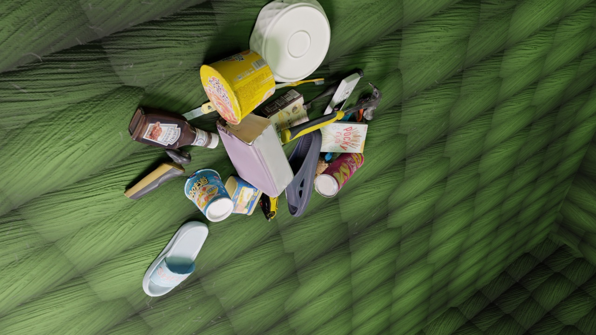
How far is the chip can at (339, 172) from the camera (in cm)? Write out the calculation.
Opposite edges: (360, 153), (322, 196)
True span across the view ≈ 16.3 cm
Span in the image = √((360 − 322)² + (196 − 153)²) = 57 px
Focal length ≈ 430 px
Depth = focal length × true span / span in the image = 430 × 16.3 / 57 = 123.0 cm
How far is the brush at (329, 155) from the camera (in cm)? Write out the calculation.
Opposite edges: (352, 114), (314, 177)
True span across the view ≈ 21.4 cm
Span in the image = √((352 − 314)² + (177 − 114)²) = 74 px
Depth = focal length × true span / span in the image = 430 × 21.4 / 74 = 124.4 cm
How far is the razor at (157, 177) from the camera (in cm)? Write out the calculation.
Opposite edges: (184, 150), (136, 199)
True span across the view ≈ 15.5 cm
Span in the image = √((184 − 136)² + (199 − 150)²) = 69 px
Depth = focal length × true span / span in the image = 430 × 15.5 / 69 = 96.6 cm
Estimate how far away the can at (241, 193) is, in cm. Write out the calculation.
Opposite edges: (224, 184), (258, 200)
True span across the view ≈ 10.0 cm
Span in the image = √((258 − 224)² + (200 − 184)²) = 38 px
Depth = focal length × true span / span in the image = 430 × 10.0 / 38 = 113.2 cm
